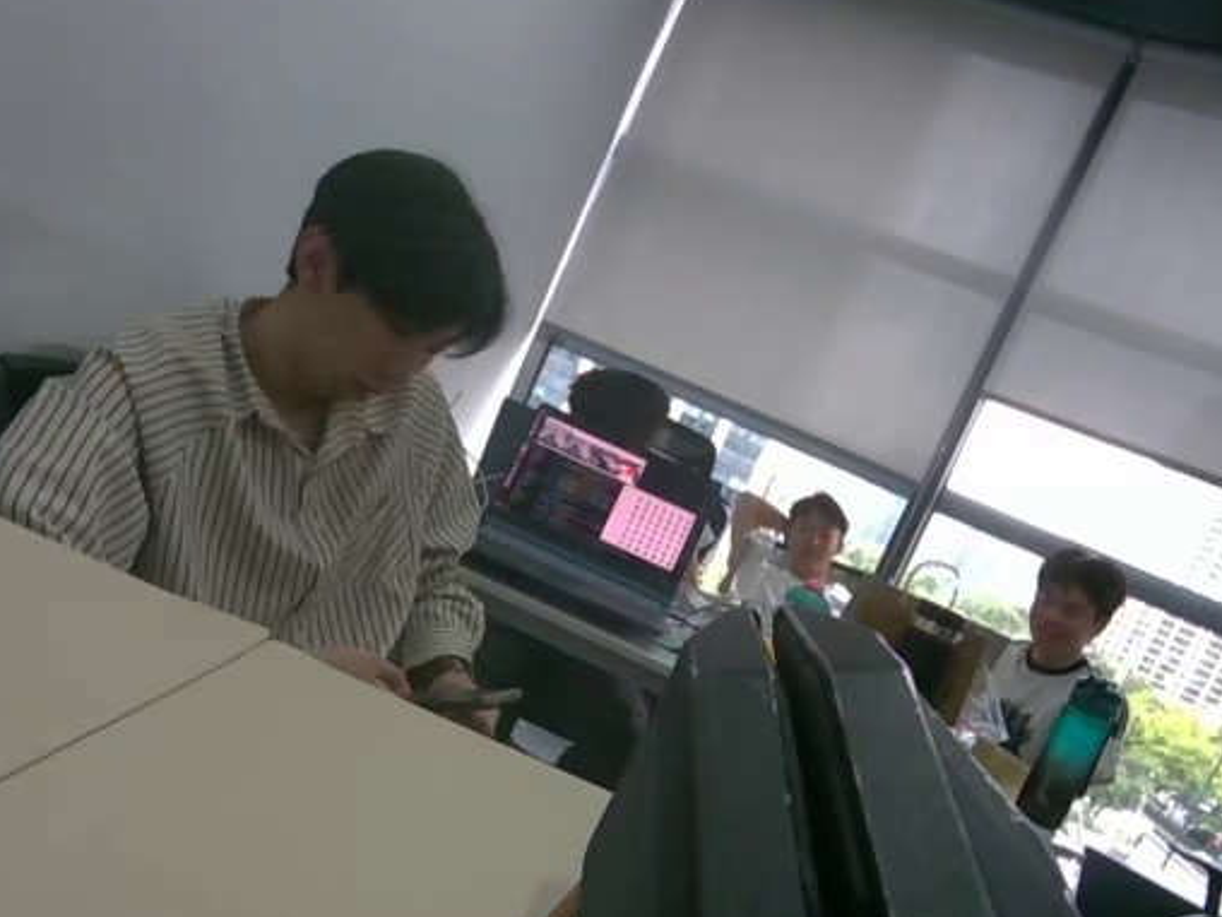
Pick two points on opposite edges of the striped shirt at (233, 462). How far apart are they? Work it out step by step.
Real span: about 46.2 cm
Endpoints: (42, 392), (467, 548)
Span in the image = sqrt((467 - 42)^2 + (548 - 392)^2) = 453 px
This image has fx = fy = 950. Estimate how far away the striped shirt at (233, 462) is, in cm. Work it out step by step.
Distance = focal length * real span / span in the image = 950 * 46.2 / 453 = 96.9 cm
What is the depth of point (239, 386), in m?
0.92
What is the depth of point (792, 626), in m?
0.09
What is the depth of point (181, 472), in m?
0.89
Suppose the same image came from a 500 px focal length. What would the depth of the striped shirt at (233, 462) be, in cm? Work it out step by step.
Distance = focal length * real span / span in the image = 500 * 46.2 / 453 = 51.0 cm
